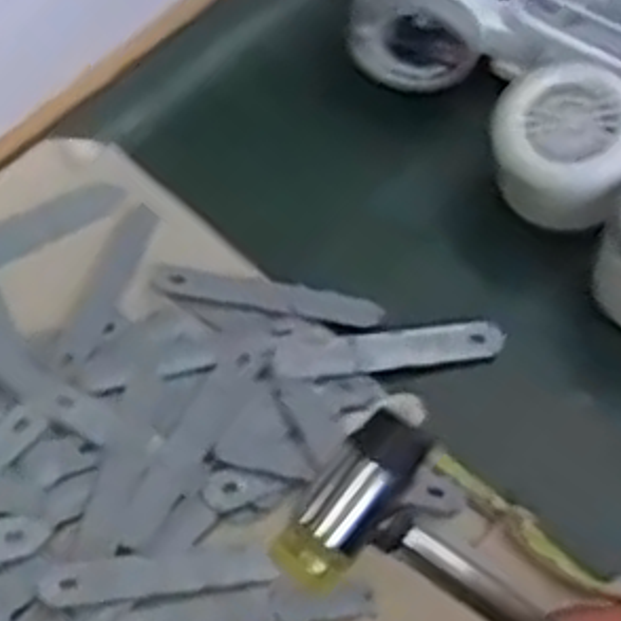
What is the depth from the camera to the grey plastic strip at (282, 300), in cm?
52.9
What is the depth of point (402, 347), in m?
0.514
